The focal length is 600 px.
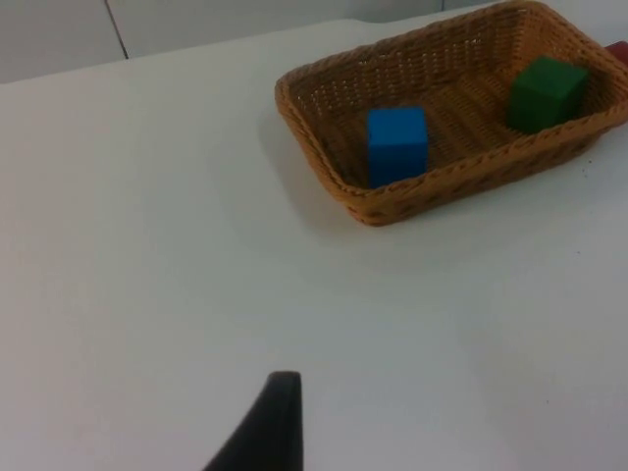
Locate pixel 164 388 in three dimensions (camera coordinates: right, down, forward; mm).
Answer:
(-112, 103, 440)

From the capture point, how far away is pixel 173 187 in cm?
57.6

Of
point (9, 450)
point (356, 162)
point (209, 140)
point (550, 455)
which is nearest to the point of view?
point (550, 455)

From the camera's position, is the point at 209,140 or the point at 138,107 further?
the point at 138,107

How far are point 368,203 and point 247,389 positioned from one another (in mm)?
165

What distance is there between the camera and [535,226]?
0.51 metres

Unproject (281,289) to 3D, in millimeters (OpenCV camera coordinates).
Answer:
(-30, 35, 489)

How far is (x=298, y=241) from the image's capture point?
0.52 metres

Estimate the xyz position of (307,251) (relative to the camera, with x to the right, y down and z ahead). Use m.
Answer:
(-0.009, 0.004, 0.513)

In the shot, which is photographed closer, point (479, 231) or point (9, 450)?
point (9, 450)

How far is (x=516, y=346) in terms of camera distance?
44.0cm

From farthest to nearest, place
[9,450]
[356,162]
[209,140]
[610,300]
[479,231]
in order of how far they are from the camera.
[209,140]
[356,162]
[479,231]
[610,300]
[9,450]

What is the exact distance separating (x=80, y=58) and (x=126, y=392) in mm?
443

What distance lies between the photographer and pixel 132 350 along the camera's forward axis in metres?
0.46

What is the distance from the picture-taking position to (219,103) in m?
0.66

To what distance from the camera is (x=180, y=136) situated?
2.048 ft

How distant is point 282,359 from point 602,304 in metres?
0.24

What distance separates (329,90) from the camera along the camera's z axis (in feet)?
1.93

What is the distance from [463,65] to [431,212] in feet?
0.62

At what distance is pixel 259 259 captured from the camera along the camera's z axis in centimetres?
51.1

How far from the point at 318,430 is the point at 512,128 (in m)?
0.34

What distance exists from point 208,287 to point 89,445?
0.15m

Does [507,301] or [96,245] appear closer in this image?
[507,301]
